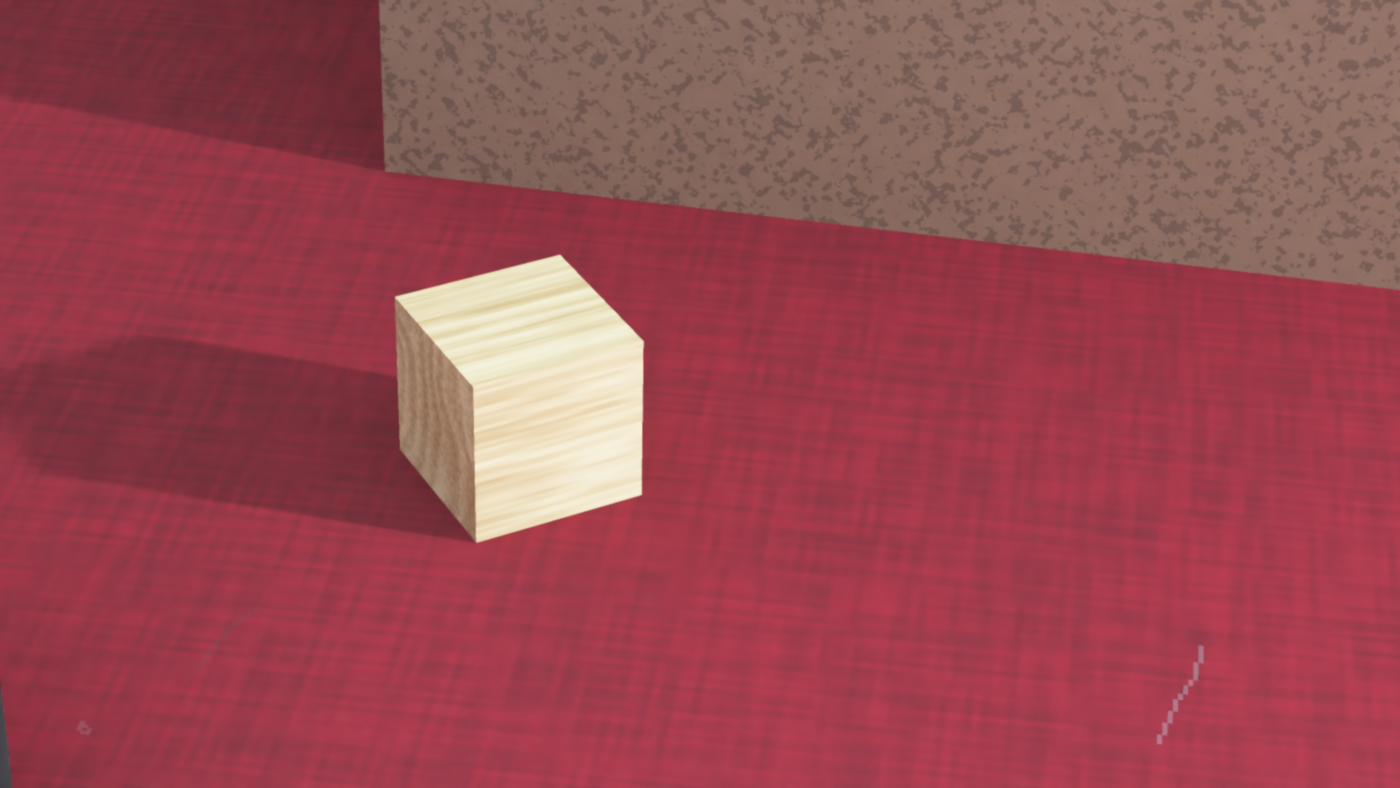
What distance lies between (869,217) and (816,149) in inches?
0.57

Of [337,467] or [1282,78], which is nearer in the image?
[337,467]

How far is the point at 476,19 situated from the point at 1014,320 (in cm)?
9.9

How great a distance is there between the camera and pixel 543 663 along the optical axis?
1.464 feet

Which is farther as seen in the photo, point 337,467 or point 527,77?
point 527,77

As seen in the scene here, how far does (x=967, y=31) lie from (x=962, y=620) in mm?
109

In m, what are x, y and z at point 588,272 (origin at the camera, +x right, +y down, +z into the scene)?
(-0.018, -0.019, 0.530)

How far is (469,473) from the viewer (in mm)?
464

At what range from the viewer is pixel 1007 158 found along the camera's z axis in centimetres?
53.2

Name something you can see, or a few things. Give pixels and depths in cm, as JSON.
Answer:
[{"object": "block", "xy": [519, 396], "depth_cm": 45.9}]

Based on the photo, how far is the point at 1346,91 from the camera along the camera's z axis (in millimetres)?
514

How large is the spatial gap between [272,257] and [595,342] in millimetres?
87

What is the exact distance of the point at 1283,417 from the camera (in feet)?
1.639

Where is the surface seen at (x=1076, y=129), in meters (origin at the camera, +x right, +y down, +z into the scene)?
(0.059, -0.041, 0.527)

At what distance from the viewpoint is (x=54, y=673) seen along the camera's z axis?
442mm

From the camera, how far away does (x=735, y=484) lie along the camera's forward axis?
0.482 meters

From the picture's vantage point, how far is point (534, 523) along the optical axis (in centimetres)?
47.2
